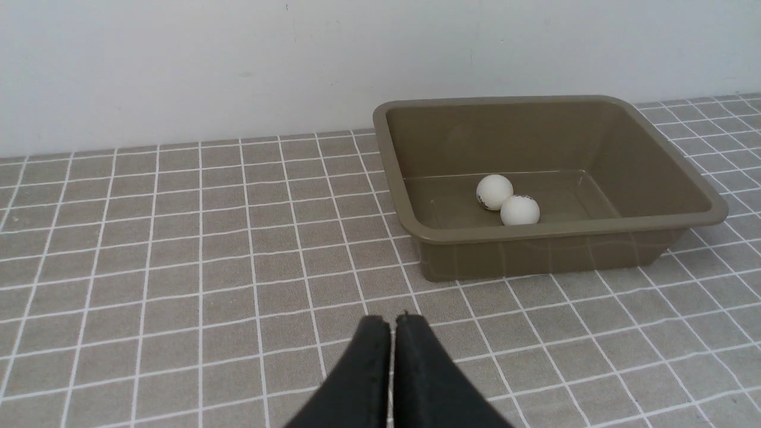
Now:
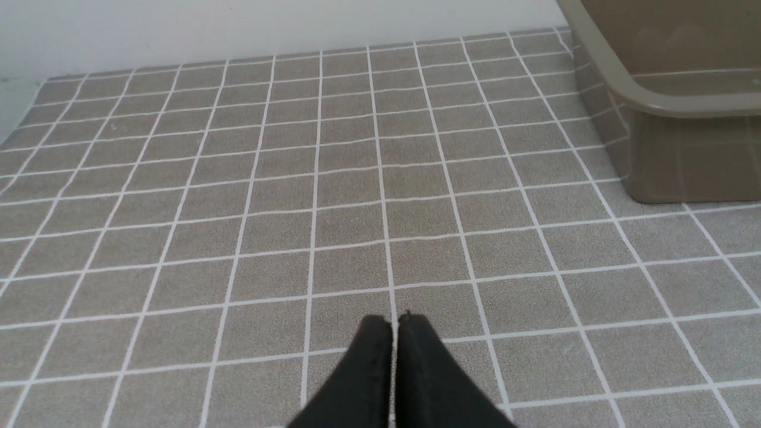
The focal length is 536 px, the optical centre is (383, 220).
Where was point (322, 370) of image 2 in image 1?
[212, 419]
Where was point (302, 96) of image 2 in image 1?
[185, 188]
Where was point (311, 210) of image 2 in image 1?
[198, 294]
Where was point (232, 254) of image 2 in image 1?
[137, 334]
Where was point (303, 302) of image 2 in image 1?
[196, 370]
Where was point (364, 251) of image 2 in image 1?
[240, 327]
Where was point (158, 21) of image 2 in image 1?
[51, 118]
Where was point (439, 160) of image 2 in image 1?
[296, 248]
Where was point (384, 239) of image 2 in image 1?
[255, 316]
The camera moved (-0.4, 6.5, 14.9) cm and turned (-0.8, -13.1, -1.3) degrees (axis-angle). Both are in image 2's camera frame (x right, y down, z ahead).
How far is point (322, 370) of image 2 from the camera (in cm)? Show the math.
Same point in image 1: (212, 419)
Lens distortion: small
Corrected for the turn = (212, 419) rotated by (0.8, 13.1, 1.3) degrees = (336, 399)
Disparity in y = 399 - 370 = 29 px
Pixels from centre = 399 - 220 = 179 px
Depth = (focal length * move down - pixels from centre * move ahead) / disparity = (536 * 6.5 - 179 * 14.9) / 29 = (3484 - 2667.1) / 29 = 816.9 / 29 = 28.2 cm
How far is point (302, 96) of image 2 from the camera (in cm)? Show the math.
Same point in image 1: (185, 188)
Lens distortion: small
Corrected for the turn = (185, 188) rotated by (0.8, 13.1, 1.3) degrees = (316, 180)
Disparity in y = 180 - 96 = 84 px
Pixels from centre = 180 - 220 = -40 px
Depth = (focal length * move down - pixels from centre * move ahead) / disparity = (536 * 6.5 - (-40) * 14.9) / 84 = (3484 - (-596)) / 84 = 4080 / 84 = 48.6 cm
